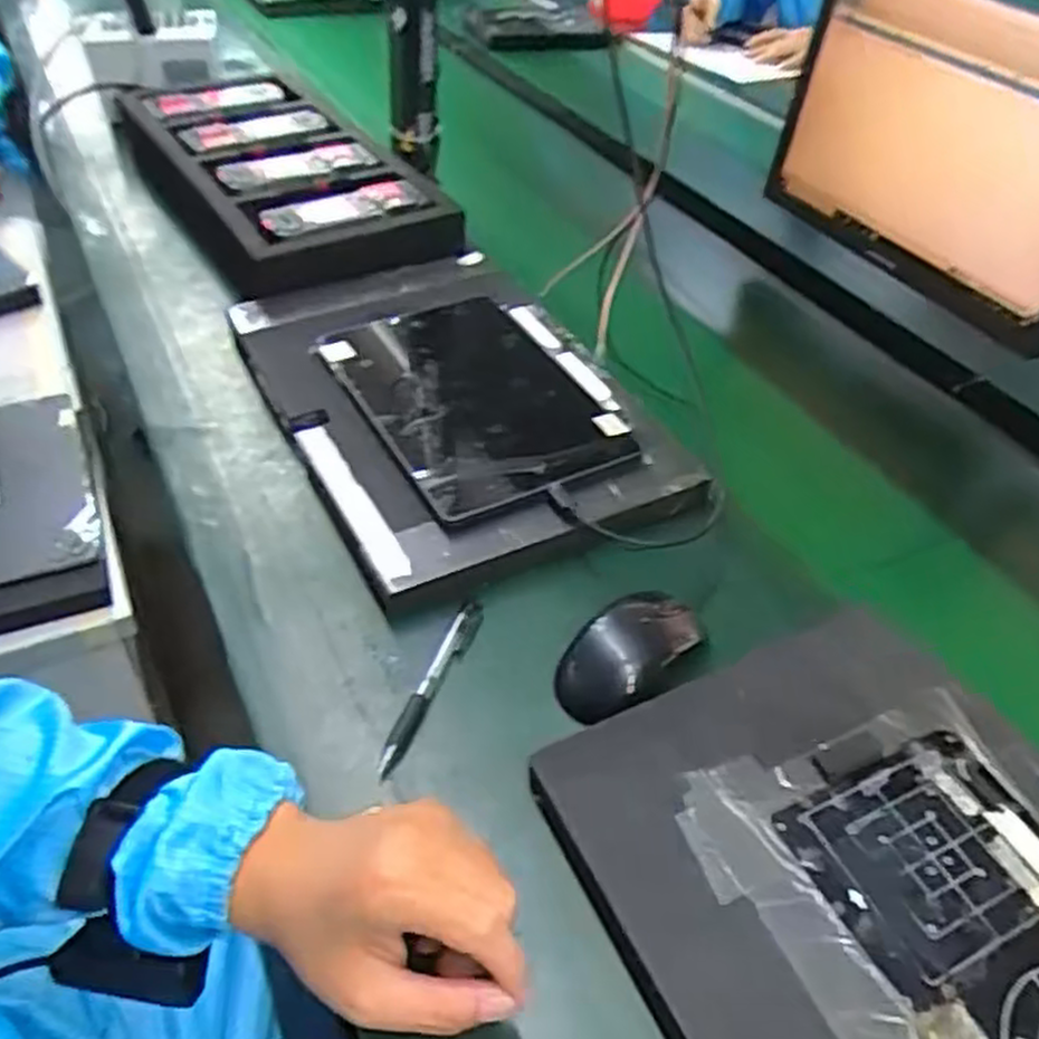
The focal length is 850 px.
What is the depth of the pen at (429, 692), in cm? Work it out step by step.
Edges: (480, 603), (378, 780)
Actual size across the view ~ 12.4 cm
Size in the image = sqrt((480 - 378)**2 + (780 - 603)**2) = 204 px
Distance from the camera = focal length * actual size / size in the image = 850 * 12.4 / 204 = 51.7 cm
